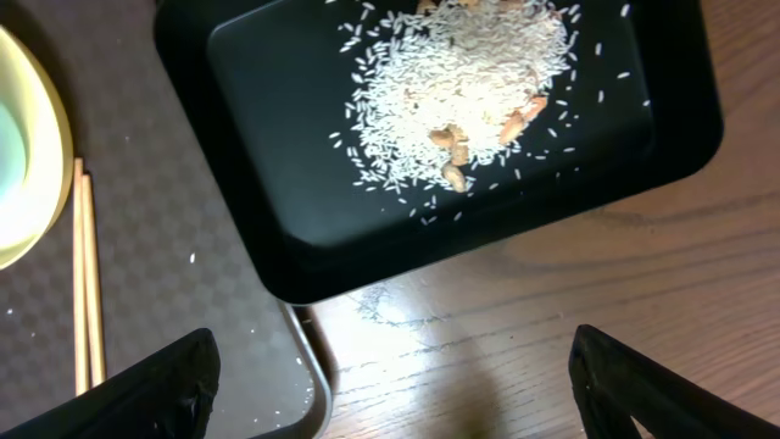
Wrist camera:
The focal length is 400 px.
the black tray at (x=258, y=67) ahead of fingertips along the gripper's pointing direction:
19.0 centimetres
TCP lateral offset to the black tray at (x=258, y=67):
left 8.1 centimetres
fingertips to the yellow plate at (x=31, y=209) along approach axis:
16.8 centimetres
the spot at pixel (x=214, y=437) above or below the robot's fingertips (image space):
below
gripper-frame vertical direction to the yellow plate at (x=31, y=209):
down
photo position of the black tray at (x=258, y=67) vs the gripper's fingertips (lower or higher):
higher
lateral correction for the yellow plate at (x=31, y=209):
left
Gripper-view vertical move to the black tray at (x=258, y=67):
up
